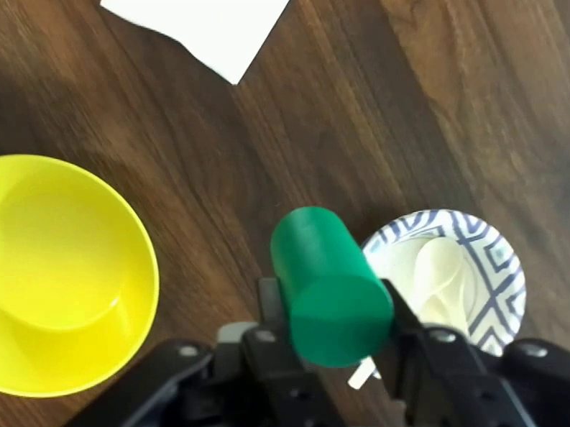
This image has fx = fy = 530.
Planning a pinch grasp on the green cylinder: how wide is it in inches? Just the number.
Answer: 1.0
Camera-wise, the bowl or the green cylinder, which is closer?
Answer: green cylinder
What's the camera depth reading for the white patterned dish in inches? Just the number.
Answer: 17.1
